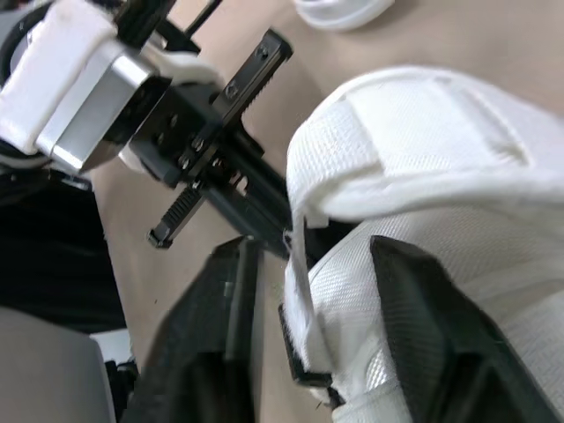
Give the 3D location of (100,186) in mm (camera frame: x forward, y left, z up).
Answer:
(375, 202, 30)

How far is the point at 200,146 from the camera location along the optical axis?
0.145 meters

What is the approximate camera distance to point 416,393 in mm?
68

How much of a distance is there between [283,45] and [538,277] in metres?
0.124

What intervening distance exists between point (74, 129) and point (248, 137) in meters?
0.090

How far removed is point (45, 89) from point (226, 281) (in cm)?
7.6

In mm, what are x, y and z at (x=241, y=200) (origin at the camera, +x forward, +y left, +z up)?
(158, 20, 6)

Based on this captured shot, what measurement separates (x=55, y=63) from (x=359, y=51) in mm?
169

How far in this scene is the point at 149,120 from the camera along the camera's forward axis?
0.476 feet

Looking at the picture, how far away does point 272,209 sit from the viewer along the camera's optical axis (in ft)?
0.502

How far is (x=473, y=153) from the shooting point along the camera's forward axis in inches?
3.00

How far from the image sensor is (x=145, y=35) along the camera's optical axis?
110 millimetres

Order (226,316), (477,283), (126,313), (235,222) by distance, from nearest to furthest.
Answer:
(226,316) → (477,283) → (235,222) → (126,313)

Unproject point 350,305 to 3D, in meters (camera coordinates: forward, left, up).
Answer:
(0.101, -0.020, -0.027)

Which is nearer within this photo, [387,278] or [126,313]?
[387,278]

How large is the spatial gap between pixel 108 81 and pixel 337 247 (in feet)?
0.274

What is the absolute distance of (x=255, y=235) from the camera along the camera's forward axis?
6.01 inches

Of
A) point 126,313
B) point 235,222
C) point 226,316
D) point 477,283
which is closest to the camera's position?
point 226,316

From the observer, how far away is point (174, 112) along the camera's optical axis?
14.4 centimetres

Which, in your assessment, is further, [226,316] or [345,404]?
[345,404]

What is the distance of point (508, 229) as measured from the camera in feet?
0.280

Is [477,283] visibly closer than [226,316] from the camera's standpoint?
No

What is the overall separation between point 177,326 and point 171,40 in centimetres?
16.3
